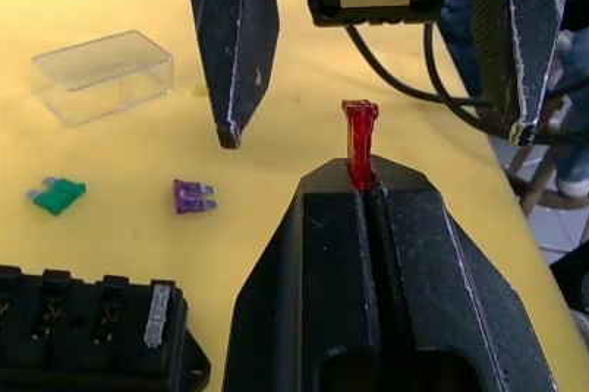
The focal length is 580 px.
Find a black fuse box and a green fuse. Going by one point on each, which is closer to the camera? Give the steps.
Black fuse box: at (65, 356), depth ≈ 16.1 cm
Green fuse: at (59, 195), depth ≈ 23.9 cm
Depths: 16.1 < 23.9
Closer: black fuse box
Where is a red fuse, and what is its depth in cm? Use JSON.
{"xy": [356, 142], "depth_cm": 9.0}
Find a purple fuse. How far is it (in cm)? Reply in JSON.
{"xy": [192, 198], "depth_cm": 25.1}
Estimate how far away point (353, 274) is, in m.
0.064
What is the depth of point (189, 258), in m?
0.232
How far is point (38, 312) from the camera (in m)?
0.170
